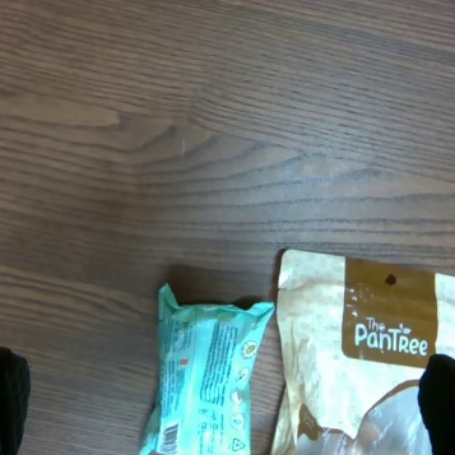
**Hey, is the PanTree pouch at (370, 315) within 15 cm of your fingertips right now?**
no

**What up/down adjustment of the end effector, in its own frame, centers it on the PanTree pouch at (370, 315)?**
down by 10.2 cm

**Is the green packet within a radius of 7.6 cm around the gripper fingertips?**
no

